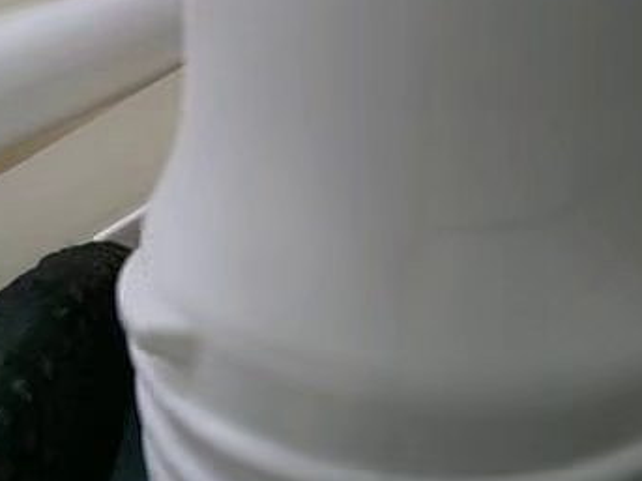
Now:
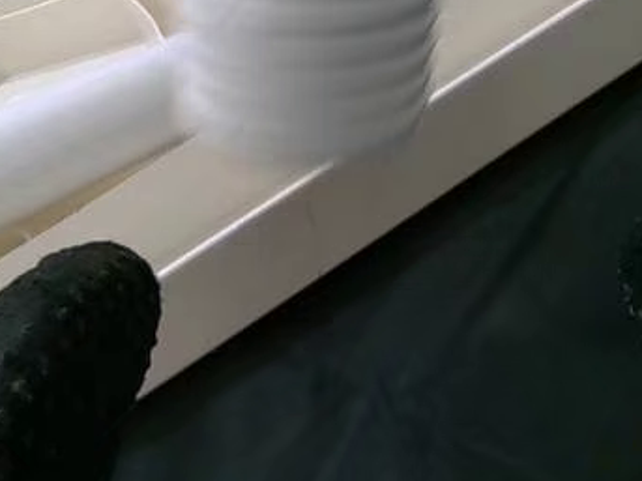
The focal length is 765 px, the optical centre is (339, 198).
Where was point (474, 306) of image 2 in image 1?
hidden
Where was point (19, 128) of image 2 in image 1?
out of view
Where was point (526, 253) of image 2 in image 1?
hidden
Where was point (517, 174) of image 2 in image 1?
hidden
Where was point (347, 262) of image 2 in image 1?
hidden
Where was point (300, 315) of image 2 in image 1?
hidden
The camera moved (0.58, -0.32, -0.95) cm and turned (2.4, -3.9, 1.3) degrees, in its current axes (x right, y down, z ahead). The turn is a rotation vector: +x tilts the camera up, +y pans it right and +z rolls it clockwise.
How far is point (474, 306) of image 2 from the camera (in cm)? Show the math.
In image 1: hidden, so can't triangulate
Depth by eye: about 20.8 cm
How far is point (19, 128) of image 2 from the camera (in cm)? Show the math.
In image 1: out of view, so can't triangulate
Depth by eye: about 23.1 cm
